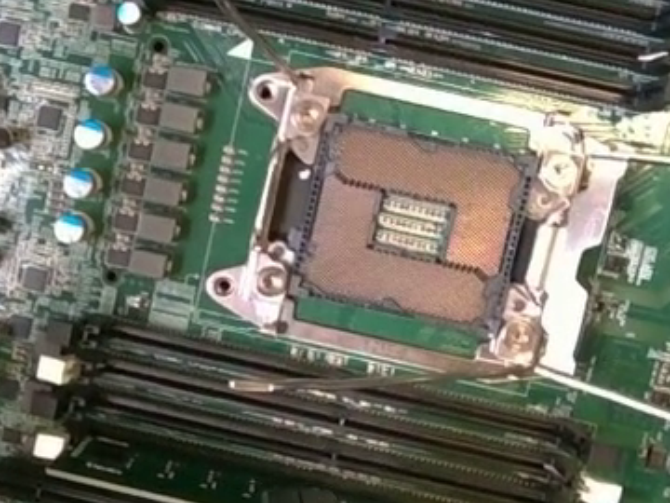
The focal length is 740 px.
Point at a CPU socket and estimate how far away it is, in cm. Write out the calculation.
Pixel: (421, 226)
Opposite edges: (262, 192), (576, 260)
Span in the image = sqrt((576 - 262)^2 + (260 - 192)^2) = 321 px
True span ≈ 8.6 cm
Distance from the camera = focal length * true span / span in the image = 740 * 8.6 / 321 = 19.8 cm
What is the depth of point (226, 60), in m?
0.21
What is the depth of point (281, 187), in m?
0.21
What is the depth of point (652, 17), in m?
0.19
